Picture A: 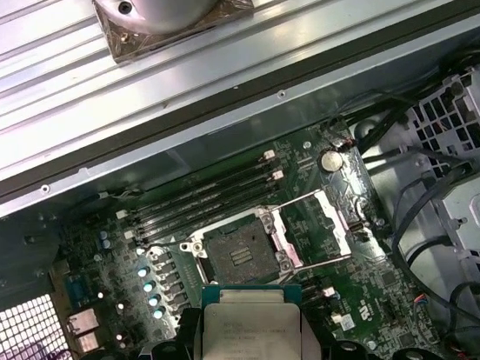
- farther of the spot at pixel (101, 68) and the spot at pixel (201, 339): the spot at pixel (101, 68)
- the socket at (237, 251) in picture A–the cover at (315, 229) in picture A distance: 3.0 inches
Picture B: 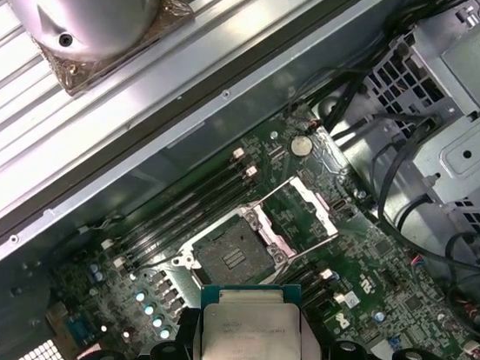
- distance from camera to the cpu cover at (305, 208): 13.0 inches
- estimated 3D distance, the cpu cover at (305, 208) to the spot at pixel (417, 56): 6.1 inches
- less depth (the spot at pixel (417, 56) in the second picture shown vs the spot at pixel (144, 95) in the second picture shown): the spot at pixel (417, 56) in the second picture shown
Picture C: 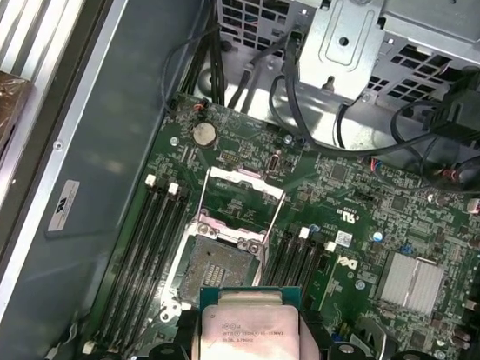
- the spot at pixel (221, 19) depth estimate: 11.5 inches
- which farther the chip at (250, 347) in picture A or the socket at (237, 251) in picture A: the socket
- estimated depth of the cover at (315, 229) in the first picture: 13.0 inches
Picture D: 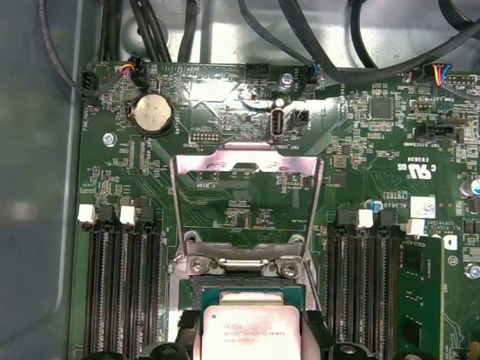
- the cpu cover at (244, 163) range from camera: 7.2 inches
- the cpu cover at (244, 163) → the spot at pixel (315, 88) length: 2.2 inches
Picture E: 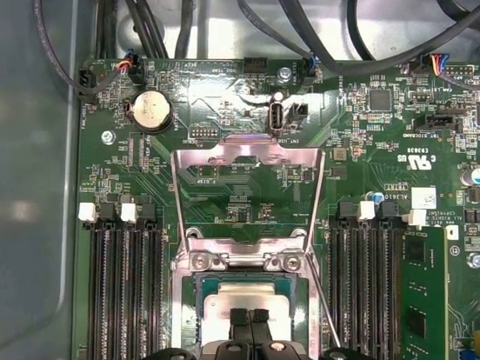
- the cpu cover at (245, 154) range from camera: 6.8 inches
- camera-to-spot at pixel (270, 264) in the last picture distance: 6.8 inches
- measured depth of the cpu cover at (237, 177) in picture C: 10.1 inches
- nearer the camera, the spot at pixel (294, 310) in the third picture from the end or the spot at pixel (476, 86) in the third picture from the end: the spot at pixel (294, 310) in the third picture from the end
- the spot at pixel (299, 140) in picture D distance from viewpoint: 7.4 inches
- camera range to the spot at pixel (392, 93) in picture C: 12.3 inches
